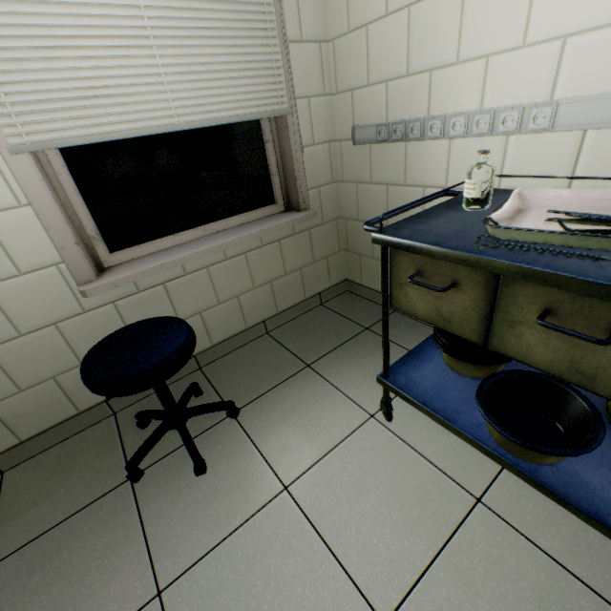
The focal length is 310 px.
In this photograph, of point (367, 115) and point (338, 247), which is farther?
point (338, 247)

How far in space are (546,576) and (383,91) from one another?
205 centimetres

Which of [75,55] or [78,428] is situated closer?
[75,55]

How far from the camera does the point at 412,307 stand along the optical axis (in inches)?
39.9

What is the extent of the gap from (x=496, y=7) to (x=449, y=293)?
44.0 inches

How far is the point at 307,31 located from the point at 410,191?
102cm

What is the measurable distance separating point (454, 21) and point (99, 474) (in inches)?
96.9

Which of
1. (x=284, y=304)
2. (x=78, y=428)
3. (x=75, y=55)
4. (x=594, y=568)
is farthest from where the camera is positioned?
(x=284, y=304)

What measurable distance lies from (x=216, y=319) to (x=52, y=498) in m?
1.09

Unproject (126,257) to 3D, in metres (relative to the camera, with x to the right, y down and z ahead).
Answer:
(-0.93, -0.25, 1.59)

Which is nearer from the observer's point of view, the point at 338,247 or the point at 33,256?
the point at 33,256

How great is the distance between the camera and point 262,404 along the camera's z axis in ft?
5.28

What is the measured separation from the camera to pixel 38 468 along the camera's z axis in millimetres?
1466

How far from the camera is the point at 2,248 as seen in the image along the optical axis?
4.01ft

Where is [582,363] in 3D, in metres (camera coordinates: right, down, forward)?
(0.62, 0.13, 0.68)

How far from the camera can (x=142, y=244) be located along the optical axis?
162 cm

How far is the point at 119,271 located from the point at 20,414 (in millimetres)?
818

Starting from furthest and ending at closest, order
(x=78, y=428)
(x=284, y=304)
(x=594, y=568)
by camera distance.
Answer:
(x=284, y=304)
(x=78, y=428)
(x=594, y=568)

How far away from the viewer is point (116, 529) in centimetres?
118

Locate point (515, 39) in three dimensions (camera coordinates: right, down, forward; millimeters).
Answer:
(763, -968, 1112)

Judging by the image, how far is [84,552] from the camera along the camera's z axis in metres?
1.12

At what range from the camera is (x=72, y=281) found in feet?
4.58

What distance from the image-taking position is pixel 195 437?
1.49 m
